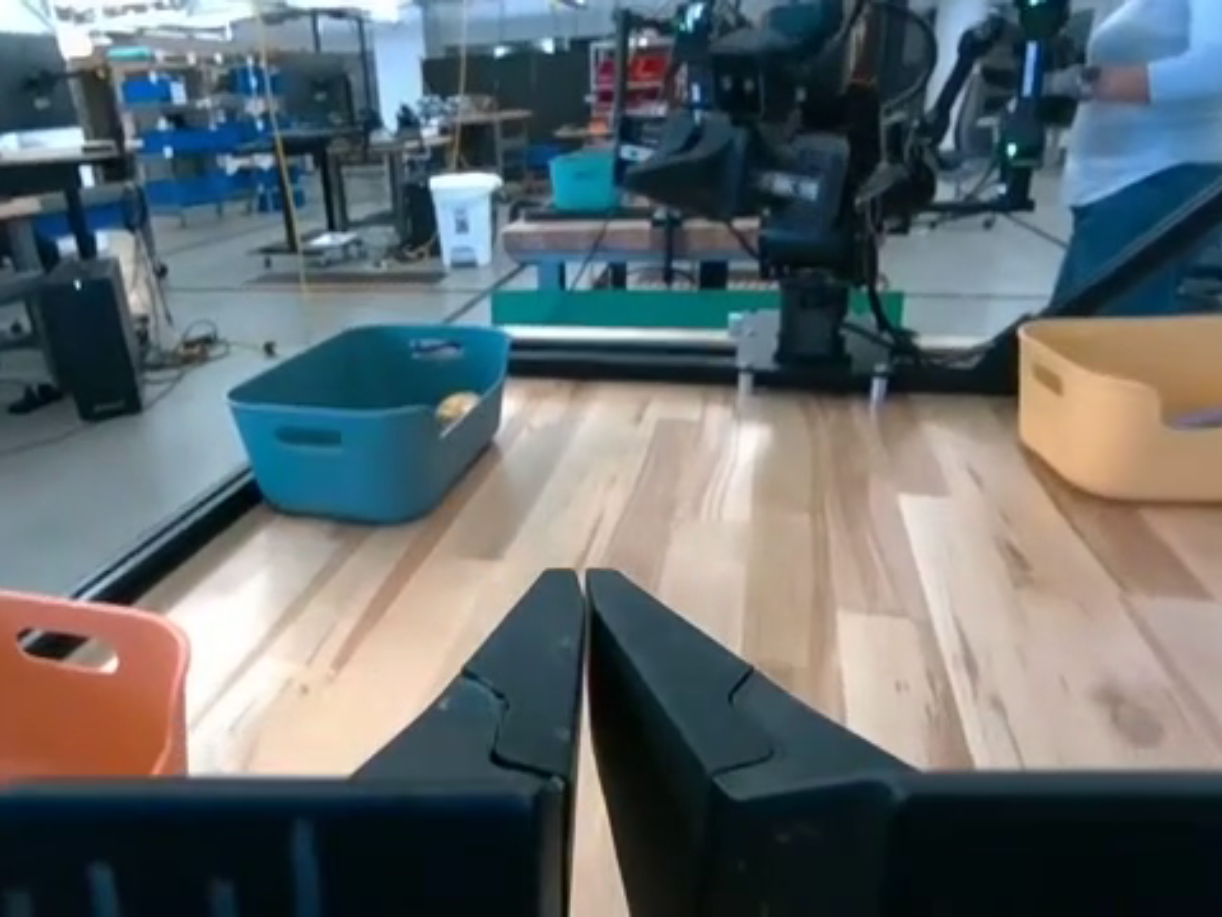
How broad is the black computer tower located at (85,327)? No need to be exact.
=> 35 cm, roughly.
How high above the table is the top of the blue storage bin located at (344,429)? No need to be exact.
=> It reaches 8 cm.
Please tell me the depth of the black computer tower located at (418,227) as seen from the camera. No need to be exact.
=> Close to 552 cm.
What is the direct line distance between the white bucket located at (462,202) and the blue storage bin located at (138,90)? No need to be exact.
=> Just about 194 cm.
